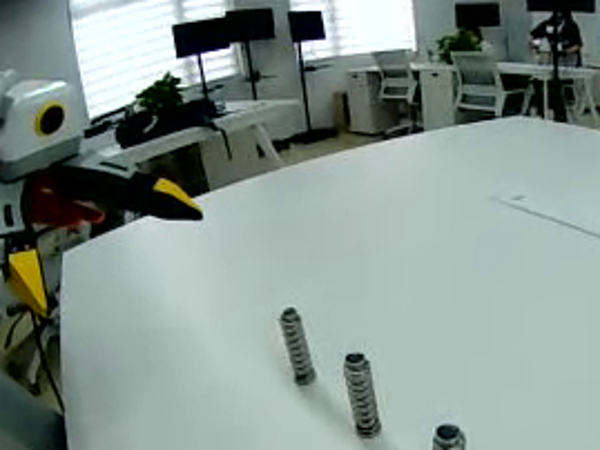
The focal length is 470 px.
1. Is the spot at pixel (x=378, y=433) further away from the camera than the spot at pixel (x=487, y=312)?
No
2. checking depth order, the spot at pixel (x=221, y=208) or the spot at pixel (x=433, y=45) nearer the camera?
The spot at pixel (x=221, y=208)
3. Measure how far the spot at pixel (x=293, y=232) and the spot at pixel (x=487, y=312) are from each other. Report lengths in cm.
About 31.4 centimeters
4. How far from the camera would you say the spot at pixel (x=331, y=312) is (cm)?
About 42.1 centimeters
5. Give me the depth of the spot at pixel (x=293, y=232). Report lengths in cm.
About 62.9 centimeters
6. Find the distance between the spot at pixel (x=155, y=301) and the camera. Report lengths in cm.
About 52.1 centimeters
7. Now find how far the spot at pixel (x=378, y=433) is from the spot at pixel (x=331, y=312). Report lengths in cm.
About 15.8 centimeters
